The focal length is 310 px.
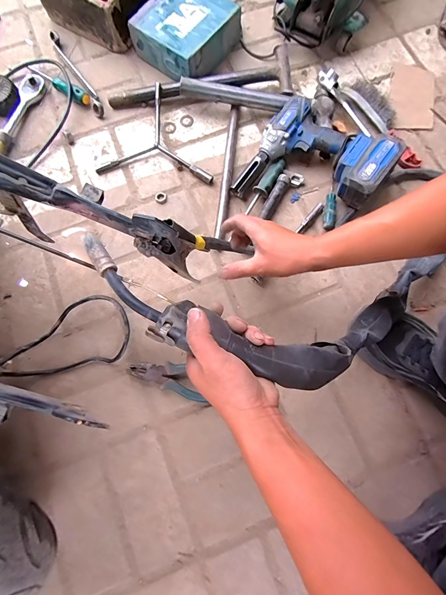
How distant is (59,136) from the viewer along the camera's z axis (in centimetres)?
64.8

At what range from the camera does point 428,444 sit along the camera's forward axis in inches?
19.90

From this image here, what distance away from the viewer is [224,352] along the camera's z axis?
0.929ft

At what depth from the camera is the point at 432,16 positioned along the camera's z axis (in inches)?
28.55

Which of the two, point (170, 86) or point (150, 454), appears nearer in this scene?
point (150, 454)

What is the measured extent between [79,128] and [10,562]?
27.85 inches

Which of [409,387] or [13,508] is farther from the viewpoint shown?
[409,387]

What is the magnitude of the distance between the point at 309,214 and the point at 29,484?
0.66m

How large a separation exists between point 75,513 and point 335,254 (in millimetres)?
540

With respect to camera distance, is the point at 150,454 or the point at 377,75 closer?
the point at 150,454

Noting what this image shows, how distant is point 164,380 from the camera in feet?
1.70

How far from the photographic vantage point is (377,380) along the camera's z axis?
0.53 metres

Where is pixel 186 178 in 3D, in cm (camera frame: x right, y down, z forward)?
(-7.4, -23.9, 62.9)

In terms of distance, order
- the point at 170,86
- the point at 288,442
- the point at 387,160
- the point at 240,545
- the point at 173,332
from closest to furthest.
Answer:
the point at 288,442 → the point at 173,332 → the point at 240,545 → the point at 387,160 → the point at 170,86

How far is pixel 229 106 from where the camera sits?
2.158 ft

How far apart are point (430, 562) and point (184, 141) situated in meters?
0.78

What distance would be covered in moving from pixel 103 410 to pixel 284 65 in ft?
2.43

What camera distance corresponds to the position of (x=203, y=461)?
509mm

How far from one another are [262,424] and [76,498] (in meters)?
0.40

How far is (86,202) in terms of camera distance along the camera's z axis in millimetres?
329

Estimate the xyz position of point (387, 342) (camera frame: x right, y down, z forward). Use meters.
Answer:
(0.258, 0.071, 0.491)

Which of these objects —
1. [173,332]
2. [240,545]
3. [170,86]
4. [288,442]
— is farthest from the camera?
[170,86]

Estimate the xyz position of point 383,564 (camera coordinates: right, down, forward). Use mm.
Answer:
(115, 191, 223)
